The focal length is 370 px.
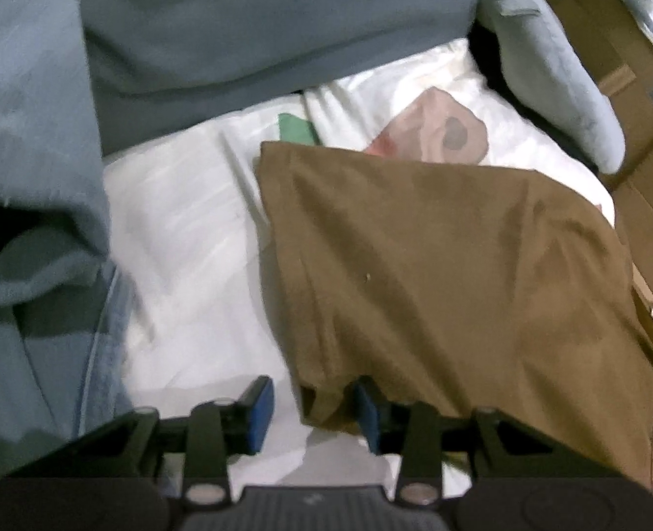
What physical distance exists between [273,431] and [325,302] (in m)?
0.062

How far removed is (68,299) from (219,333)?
71 millimetres

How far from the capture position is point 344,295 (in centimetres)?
16.9

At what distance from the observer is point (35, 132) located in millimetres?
74

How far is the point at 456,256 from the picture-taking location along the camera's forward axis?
20.0 cm

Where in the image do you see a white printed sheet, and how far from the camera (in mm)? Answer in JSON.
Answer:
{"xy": [189, 250], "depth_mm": 178}

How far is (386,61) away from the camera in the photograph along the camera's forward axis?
0.270m

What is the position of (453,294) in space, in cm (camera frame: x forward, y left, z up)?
(18.2, -6.7, -1.5)

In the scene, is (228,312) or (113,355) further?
(228,312)

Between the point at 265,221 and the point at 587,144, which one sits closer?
the point at 265,221

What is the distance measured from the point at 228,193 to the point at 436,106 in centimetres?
18.6

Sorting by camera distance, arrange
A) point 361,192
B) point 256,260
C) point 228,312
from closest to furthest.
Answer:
point 228,312 < point 256,260 < point 361,192

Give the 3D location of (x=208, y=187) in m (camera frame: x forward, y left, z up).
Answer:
(0.204, 0.070, 0.048)

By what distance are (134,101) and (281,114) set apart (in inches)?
4.39

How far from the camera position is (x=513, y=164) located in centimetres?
26.3

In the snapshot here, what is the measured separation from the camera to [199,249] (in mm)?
179

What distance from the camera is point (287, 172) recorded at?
21.3 centimetres

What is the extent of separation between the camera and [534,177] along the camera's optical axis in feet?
0.833
